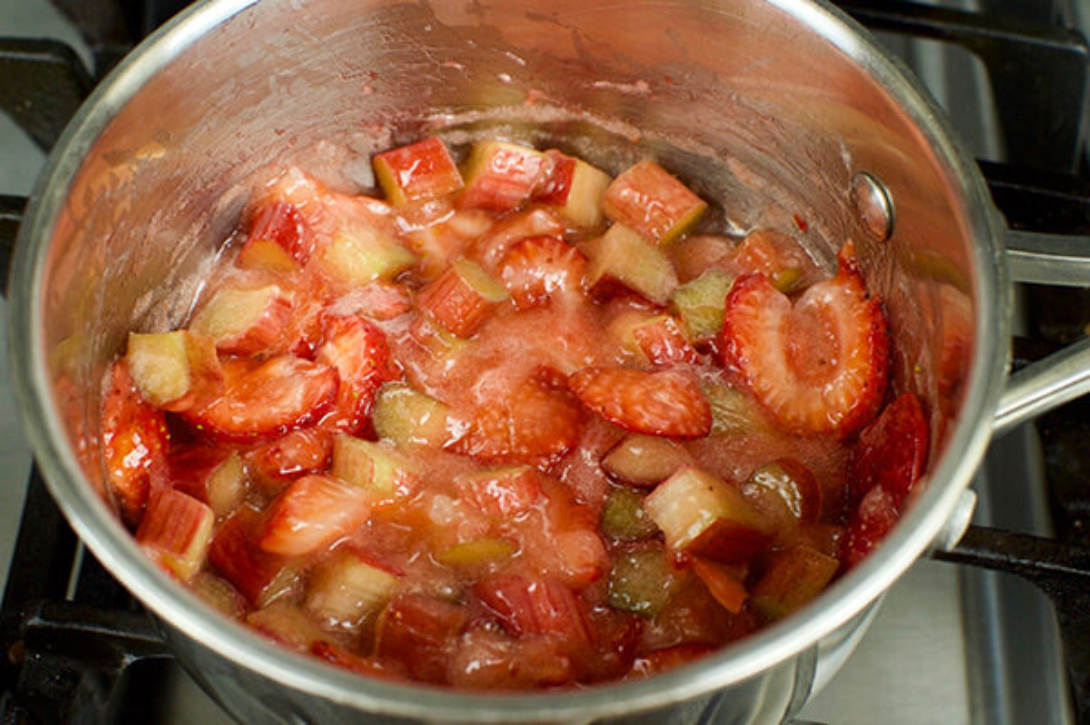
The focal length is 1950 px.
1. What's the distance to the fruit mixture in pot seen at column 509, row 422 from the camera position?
371 mm
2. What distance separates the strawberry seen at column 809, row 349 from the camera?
383 mm
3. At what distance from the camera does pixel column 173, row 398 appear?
370 mm
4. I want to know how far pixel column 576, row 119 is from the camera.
414 mm
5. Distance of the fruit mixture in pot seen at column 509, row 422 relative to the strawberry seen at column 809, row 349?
61 mm
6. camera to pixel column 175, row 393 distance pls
370 mm
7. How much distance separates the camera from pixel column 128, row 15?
447 mm
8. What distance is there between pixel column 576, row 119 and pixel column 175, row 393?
106 mm
